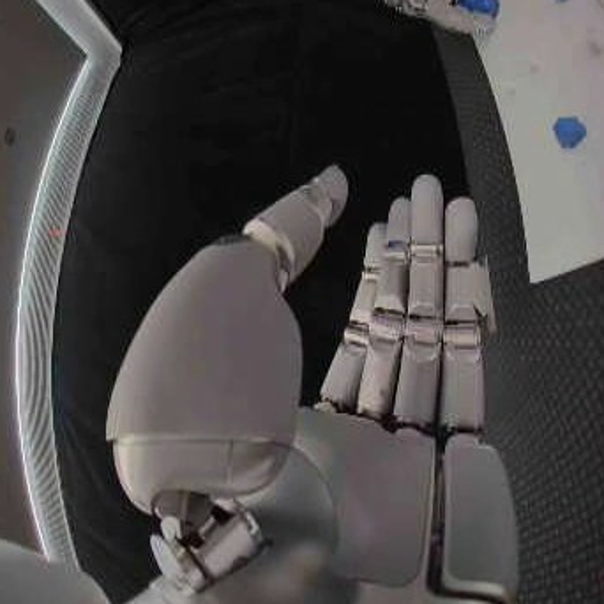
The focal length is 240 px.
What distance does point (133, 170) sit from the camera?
849 millimetres

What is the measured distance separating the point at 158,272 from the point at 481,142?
0.892 metres

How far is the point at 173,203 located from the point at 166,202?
0.135 ft

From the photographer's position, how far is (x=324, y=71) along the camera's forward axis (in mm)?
660

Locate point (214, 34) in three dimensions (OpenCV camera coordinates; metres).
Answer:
(-0.462, -1.075, 0.860)

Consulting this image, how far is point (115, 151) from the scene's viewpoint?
914 millimetres

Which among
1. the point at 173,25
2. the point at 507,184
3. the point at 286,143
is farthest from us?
the point at 173,25

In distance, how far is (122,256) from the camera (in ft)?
2.600

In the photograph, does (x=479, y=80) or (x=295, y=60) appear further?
(x=295, y=60)

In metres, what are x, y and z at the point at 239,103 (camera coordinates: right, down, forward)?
(-0.240, -0.587, 0.749)

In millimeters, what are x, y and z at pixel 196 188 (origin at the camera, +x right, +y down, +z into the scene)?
(-366, -308, 741)

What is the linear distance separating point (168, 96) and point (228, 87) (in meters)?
0.374

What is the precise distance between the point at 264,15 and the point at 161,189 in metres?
0.818

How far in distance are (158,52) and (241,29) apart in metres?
0.623

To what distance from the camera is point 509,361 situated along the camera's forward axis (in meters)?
0.189

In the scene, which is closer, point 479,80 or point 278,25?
point 479,80

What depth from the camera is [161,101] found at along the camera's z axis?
0.877 m

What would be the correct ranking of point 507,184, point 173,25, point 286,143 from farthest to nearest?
point 173,25 > point 286,143 > point 507,184

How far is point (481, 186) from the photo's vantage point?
23.3cm

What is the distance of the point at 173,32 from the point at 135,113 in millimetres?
532

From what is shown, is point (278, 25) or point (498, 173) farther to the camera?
point (278, 25)

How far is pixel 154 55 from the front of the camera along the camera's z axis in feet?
3.173

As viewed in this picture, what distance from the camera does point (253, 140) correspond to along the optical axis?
70.6cm
